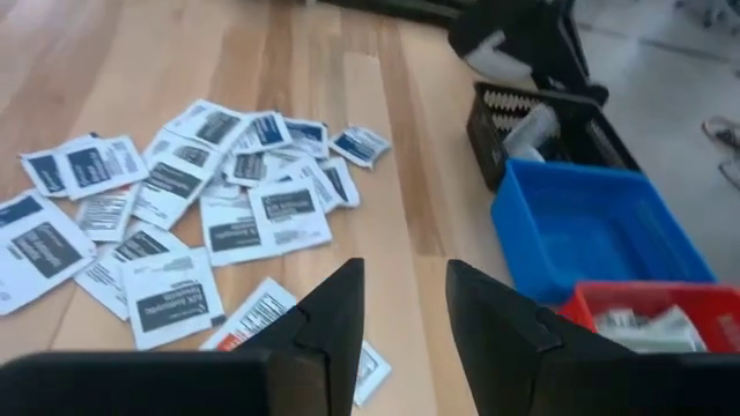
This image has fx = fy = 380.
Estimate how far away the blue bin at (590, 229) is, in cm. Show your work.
Actual span: about 15.1 cm
Edges: (499, 236), (668, 212)
Span in pixels = sqrt((668 - 499)^2 + (236 - 212)^2) = 171 px
Depth = focal length * actual span / span in pixels = 380 * 15.1 / 171 = 33.6 cm
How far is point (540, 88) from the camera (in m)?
0.503
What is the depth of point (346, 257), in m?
0.283
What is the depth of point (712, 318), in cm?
28.8
